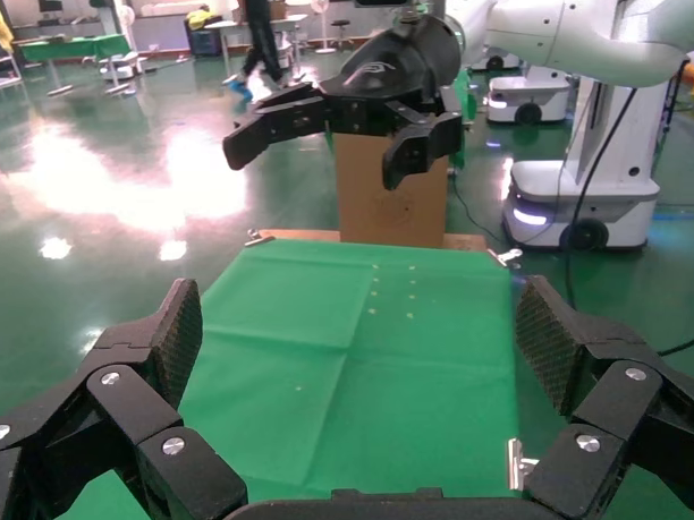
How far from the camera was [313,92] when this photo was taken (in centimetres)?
35.6

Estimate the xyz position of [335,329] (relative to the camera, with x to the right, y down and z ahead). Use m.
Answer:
(-0.023, 0.128, 0.907)

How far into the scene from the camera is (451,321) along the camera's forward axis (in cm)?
93.5

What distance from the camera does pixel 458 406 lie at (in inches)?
29.63

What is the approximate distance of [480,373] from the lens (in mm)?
814

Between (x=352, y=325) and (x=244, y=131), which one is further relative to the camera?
(x=352, y=325)

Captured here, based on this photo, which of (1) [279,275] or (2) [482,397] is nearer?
(2) [482,397]

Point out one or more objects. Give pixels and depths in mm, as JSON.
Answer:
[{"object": "green cloth", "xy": [355, 352], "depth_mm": 851}]

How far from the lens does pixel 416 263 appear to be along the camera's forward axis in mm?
1111

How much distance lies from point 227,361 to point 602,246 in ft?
7.256

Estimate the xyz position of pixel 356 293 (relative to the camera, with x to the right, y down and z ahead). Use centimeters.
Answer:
(1.8, 6.9, 100.4)

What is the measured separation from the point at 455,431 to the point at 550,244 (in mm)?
2094

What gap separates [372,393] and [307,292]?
300 mm

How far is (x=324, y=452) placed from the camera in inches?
26.58

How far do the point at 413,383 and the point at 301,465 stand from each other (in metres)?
0.231

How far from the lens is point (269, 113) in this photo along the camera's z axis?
33.2 centimetres

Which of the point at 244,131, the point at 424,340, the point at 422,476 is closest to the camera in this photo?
the point at 244,131

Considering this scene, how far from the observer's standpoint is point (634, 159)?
7.365ft
